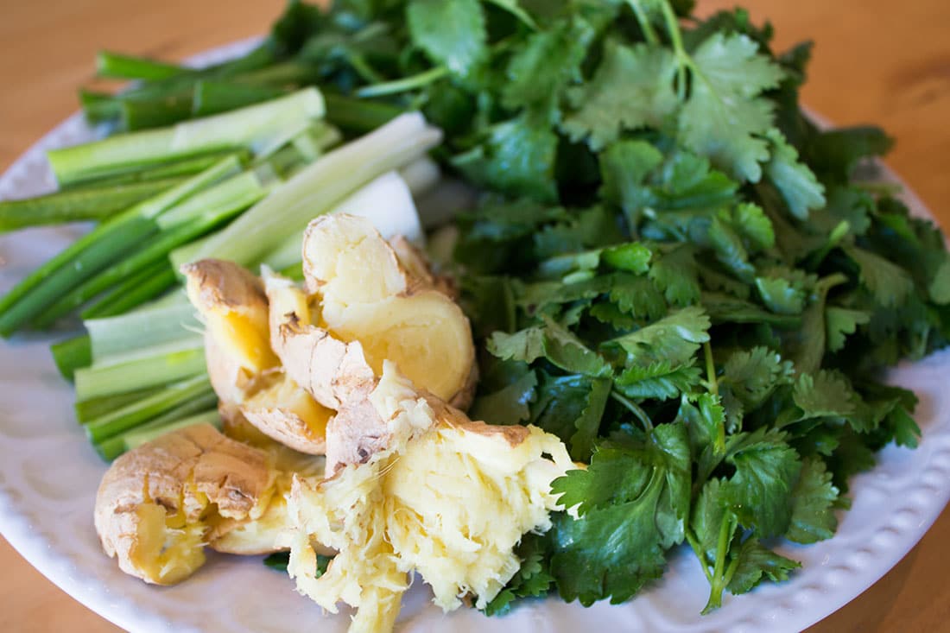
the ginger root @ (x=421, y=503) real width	4.9 centimetres
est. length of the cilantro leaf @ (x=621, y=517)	4.4 centimetres
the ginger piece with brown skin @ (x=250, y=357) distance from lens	30.2 centimetres
